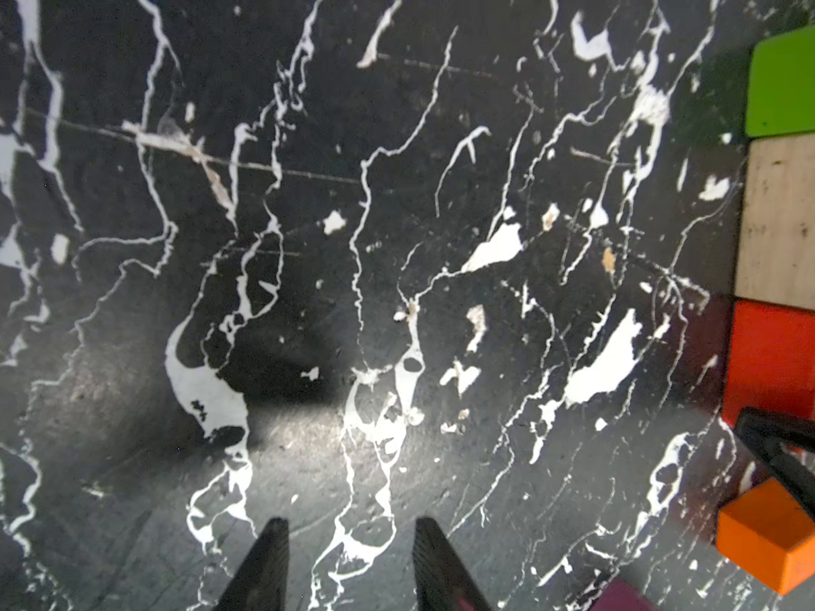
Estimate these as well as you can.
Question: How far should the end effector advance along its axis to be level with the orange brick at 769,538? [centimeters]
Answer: 5.9

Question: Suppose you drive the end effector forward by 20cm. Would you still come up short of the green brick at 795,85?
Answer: no

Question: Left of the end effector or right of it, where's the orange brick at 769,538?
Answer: right

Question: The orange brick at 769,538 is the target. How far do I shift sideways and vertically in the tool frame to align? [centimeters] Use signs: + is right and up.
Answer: [20.6, -8.3]

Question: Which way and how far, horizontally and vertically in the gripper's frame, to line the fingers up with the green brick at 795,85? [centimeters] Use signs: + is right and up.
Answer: [14.7, 10.0]

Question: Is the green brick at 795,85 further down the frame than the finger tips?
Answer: no

